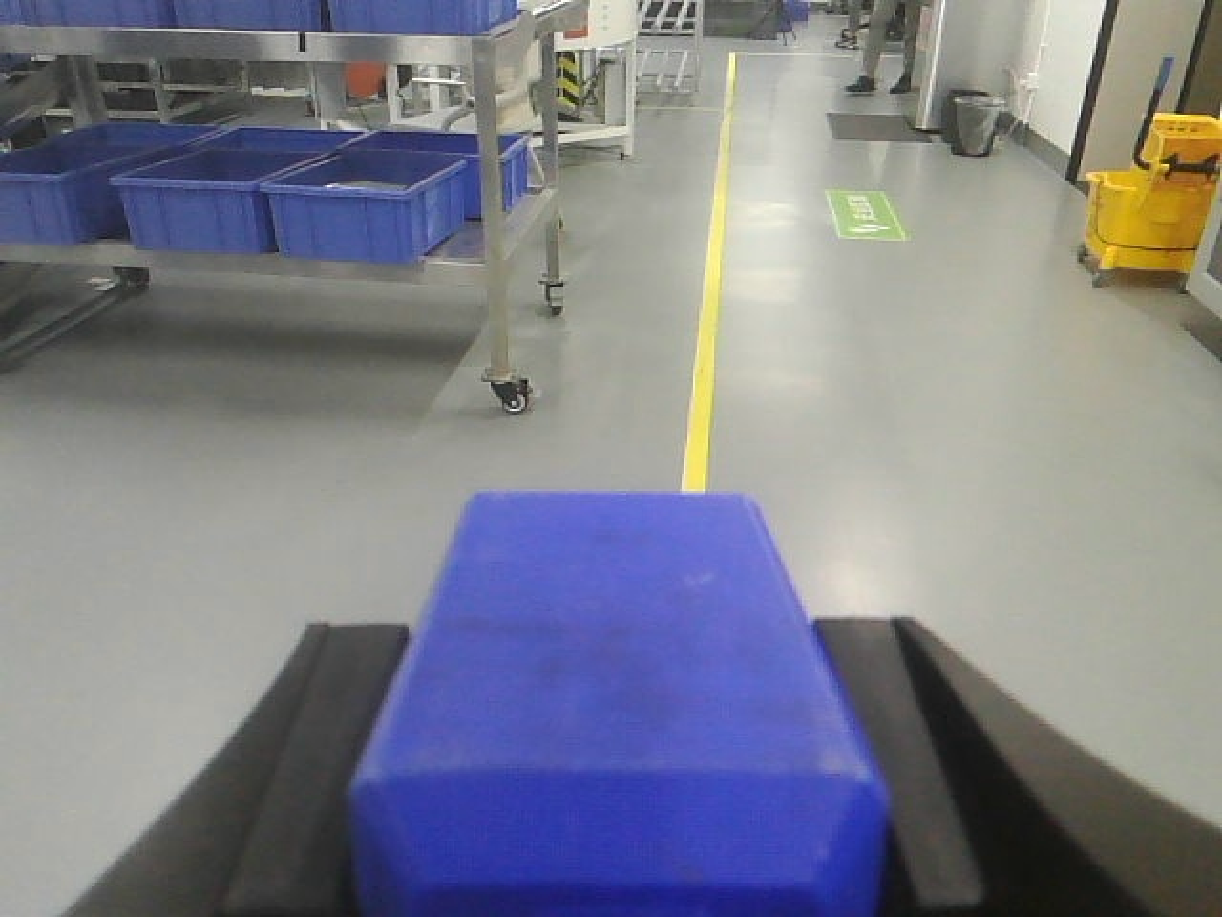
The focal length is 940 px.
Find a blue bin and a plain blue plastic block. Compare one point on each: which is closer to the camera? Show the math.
Blue bin: pixel (371, 205), depth: about 206.7 cm
Plain blue plastic block: pixel (617, 734), depth: about 7.6 cm
Comparison: 7.6 < 206.7
Closer: plain blue plastic block
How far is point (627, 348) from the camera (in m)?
2.704
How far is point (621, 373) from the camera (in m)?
2.550
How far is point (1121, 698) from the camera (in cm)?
150.1
